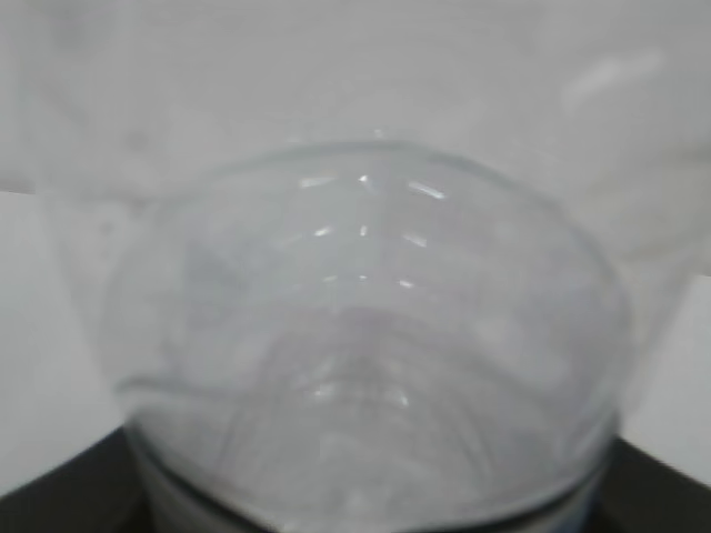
How far away from the viewer does the spot at pixel (628, 424) sit (mm)?
Answer:
246
Is the spot at pixel (539, 222) in excess of 200 mm from the lens?
Answer:
Yes.
Camera-to-spot at pixel (661, 167) range (mm)?
Answer:
344
How far is the spot at pixel (30, 409) from where the picture was taken (mm)?
Answer:
240
Now determine: the spot at pixel (91, 369) or the spot at pixel (118, 149), which is farther from the camera?
Answer:
spot at pixel (118, 149)
Along the viewing direction, how far away is the spot at pixel (529, 28) (mm)?
Answer:
311
